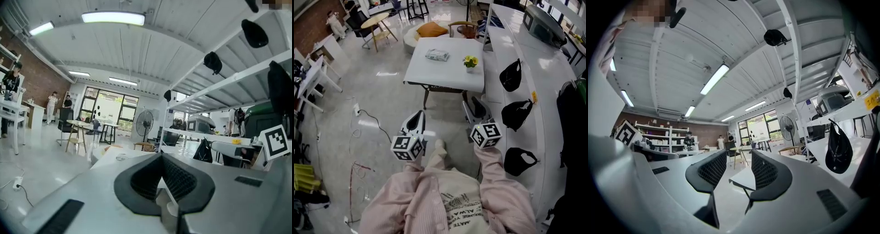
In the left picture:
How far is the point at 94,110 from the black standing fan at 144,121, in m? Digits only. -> 3.86
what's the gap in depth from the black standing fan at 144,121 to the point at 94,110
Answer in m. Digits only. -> 2.26
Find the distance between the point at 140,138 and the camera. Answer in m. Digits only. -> 4.34
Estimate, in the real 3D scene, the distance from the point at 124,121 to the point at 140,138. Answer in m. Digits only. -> 1.40
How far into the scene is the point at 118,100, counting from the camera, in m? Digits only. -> 5.01
